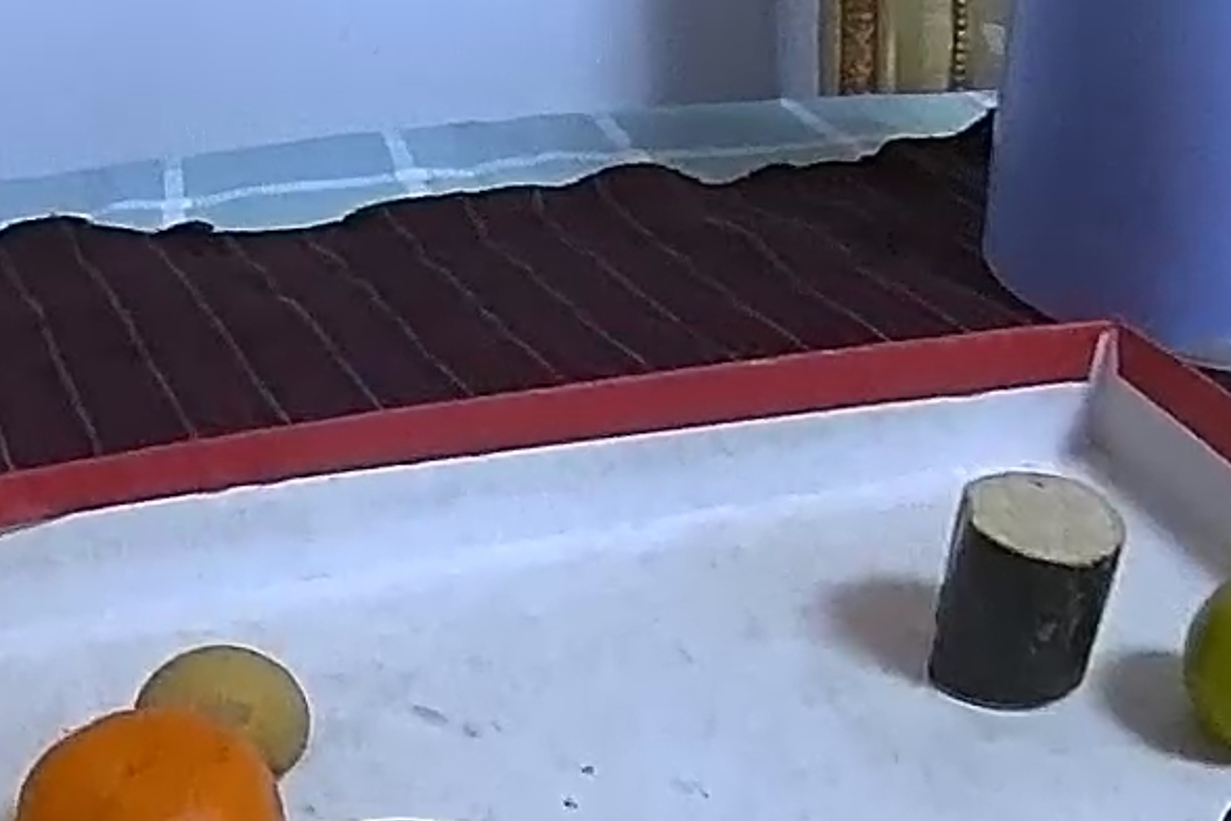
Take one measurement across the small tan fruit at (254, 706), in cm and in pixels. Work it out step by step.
Actual size ≈ 2.8 cm
Edges: (165, 664), (310, 733)
Size in the image = √((310 - 165)² + (733 - 664)²) = 161 px
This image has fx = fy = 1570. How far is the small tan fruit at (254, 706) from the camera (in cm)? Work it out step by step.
Distance = focal length × actual size / size in the image = 1570 × 2.8 / 161 = 27.3 cm
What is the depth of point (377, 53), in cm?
84.1
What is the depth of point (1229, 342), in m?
0.405
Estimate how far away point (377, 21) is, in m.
0.833
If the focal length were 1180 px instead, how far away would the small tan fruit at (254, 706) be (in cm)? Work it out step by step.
Distance = focal length × actual size / size in the image = 1180 × 2.8 / 161 = 20.5 cm
